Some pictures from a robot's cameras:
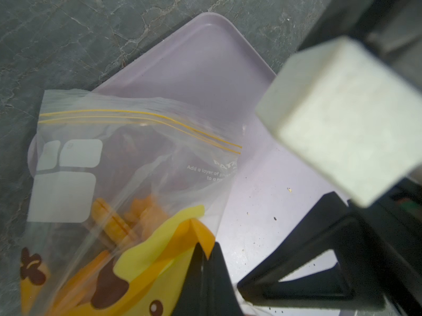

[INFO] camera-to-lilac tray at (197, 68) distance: 21.6cm
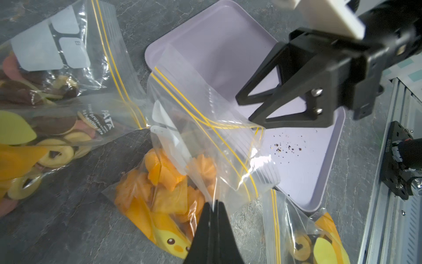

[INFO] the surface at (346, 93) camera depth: 13.0cm
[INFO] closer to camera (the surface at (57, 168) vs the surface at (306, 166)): the surface at (57, 168)
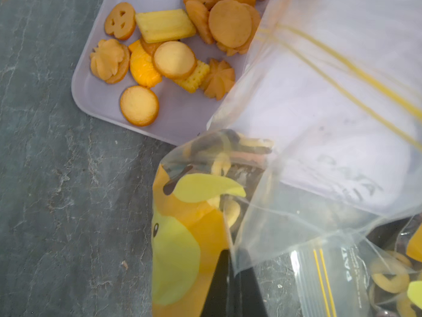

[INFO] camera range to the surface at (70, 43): 25.1cm
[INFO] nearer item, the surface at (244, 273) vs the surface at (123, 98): the surface at (244, 273)
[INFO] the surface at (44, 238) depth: 23.9cm
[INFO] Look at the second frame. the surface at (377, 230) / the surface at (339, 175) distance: 11.4cm
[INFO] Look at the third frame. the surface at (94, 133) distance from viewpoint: 24.0cm
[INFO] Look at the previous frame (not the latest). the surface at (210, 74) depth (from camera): 27.6cm
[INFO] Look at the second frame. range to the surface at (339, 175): 29.9cm
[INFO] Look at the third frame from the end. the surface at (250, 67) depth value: 24.6cm
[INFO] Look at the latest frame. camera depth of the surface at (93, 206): 23.5cm
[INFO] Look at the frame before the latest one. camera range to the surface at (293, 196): 25.0cm
